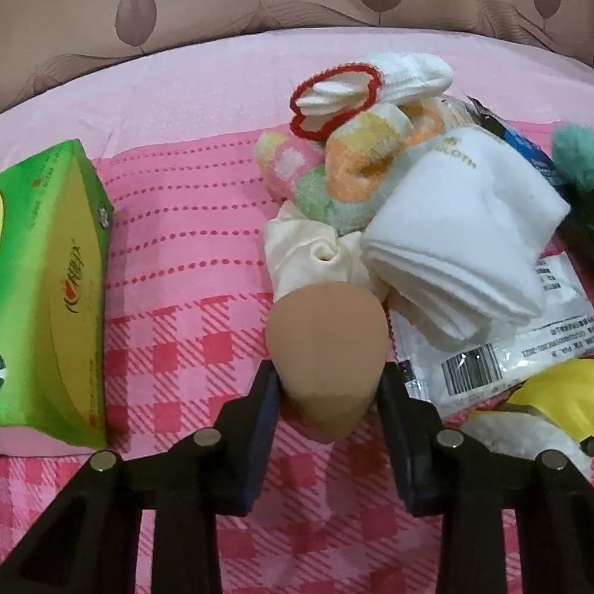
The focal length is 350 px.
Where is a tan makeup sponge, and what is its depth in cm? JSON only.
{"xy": [325, 331], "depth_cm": 10.7}
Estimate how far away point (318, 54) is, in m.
0.294
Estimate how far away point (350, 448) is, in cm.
11.9
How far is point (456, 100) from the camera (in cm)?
21.7
